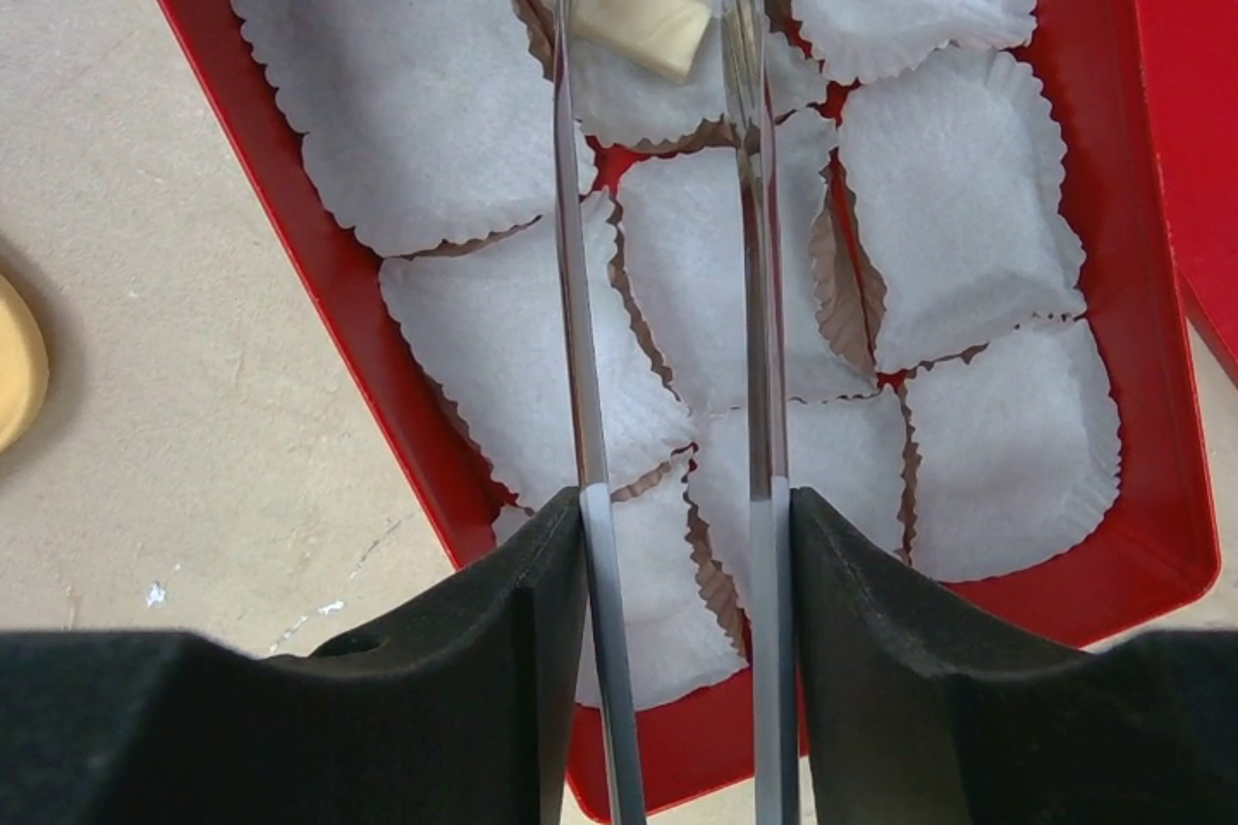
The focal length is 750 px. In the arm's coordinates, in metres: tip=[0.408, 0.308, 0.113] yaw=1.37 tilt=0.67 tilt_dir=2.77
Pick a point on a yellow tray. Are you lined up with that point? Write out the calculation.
Yellow tray: at (0, 368)
Spot straight below the gripper: (654, 410)
Gap right in the picture ≈ -0.187 m
Gap up in the picture ≈ 0.017 m
Picture right, in the arm's axes = (cos(yaw), sin(yaw)) = (cos(1.37), sin(1.37)) = (0.199, 0.980)
Picture up, in the arm's axes = (-sin(yaw), cos(yaw)) = (-0.980, 0.199)
Move = gap right × picture right + gap up × picture up = -0.187 × (0.199, 0.980) + 0.017 × (-0.980, 0.199) = (-0.054, -0.180) m
New position = tip + move = (0.408, 0.308) + (-0.054, -0.180) = (0.354, 0.128) m
Length of the move = √((-0.054)² + (-0.180)²) = 0.188 m
Lined up (within 0.02 m)? 0.188 ≥ 0.02, so no
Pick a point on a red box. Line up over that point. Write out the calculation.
Red box: at (1140, 568)
Spot straight below the gripper: (654, 410)
Gap right in the picture ≈ 0.152 m
Gap up in the picture ≈ -0.050 m
Picture right, in the arm's axes = (cos(yaw), sin(yaw)) = (cos(1.37), sin(1.37)) = (0.199, 0.980)
Picture up, in the arm's axes = (-sin(yaw), cos(yaw)) = (-0.980, 0.199)
Move = gap right × picture right + gap up × picture up = 0.152 × (0.199, 0.980) + (-0.050) × (-0.980, 0.199) = (0.079, 0.139) m
New position = tip + move = (0.408, 0.308) + (0.079, 0.139) = (0.487, 0.447) m
Length of the move = √(0.079² + 0.139²) = 0.160 m
Lined up before the move (within 0.02 m)? 0.160 ≥ 0.02, so no
